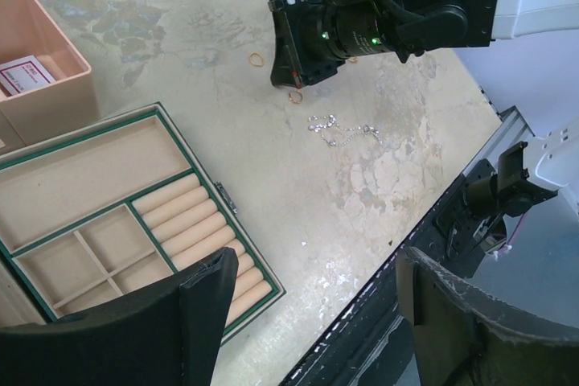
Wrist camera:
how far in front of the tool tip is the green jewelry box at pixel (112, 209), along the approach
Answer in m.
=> 0.108 metres.
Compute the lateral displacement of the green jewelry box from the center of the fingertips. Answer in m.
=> 0.186 metres to the left.
